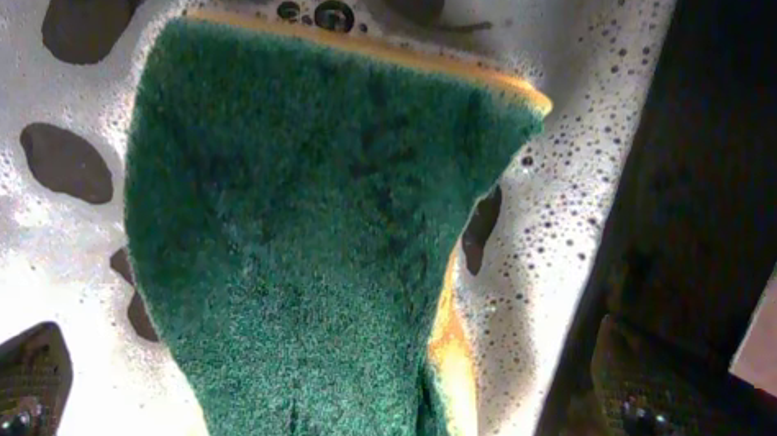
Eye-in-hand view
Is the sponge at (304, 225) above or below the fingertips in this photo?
above
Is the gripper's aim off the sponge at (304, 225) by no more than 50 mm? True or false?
true
